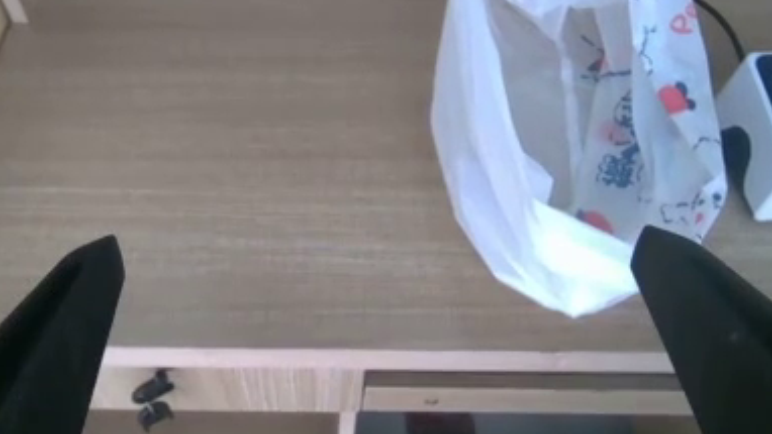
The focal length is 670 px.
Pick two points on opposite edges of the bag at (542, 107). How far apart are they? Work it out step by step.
Physical size ≈ 19.5 cm
Endpoints: (434, 123), (710, 84)
Apparent size = √((710 − 434)² + (123 − 84)²) = 279 px
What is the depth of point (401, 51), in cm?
57.5
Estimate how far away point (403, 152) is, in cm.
51.3
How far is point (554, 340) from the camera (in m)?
0.42
